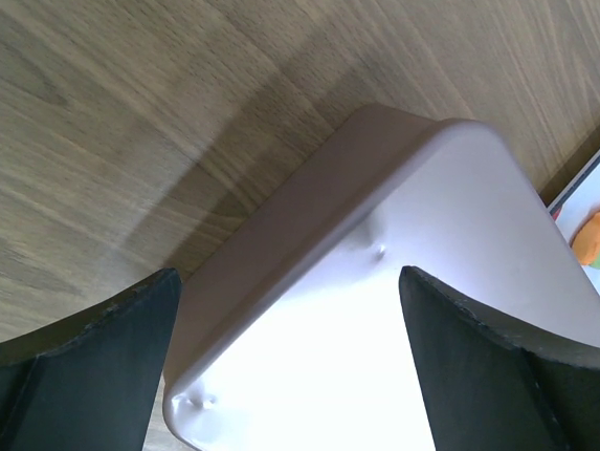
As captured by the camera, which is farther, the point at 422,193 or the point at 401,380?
the point at 401,380

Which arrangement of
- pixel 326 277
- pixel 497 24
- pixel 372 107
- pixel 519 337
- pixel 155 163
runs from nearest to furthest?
pixel 519 337
pixel 326 277
pixel 155 163
pixel 372 107
pixel 497 24

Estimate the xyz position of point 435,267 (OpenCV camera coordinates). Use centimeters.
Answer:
(5.7, 1.8, 17.2)

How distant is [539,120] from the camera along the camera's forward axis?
0.941 feet

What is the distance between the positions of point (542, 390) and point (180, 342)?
5.76 inches

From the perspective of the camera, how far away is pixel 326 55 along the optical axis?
7.77 inches

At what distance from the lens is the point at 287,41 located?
7.34 inches

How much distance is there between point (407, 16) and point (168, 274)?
0.567ft

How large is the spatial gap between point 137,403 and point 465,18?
0.785 feet

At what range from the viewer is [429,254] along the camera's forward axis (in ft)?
0.552

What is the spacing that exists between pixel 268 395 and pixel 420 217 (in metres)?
0.096

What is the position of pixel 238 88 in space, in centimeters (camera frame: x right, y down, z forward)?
(-2.8, -6.2, 18.5)

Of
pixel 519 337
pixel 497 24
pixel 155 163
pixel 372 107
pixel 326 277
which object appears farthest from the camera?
pixel 497 24

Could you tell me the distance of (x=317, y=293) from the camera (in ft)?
0.517

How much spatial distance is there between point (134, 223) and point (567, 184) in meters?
0.331

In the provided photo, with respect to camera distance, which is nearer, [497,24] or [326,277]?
[326,277]

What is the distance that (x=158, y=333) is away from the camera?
127 mm

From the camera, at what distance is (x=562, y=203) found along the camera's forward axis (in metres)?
0.323

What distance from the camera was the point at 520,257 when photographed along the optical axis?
186 millimetres

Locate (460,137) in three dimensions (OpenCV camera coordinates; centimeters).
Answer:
(6.0, -3.3, 15.5)

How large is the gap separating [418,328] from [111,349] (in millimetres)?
89

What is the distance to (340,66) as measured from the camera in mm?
203

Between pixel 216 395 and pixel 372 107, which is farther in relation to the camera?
pixel 372 107
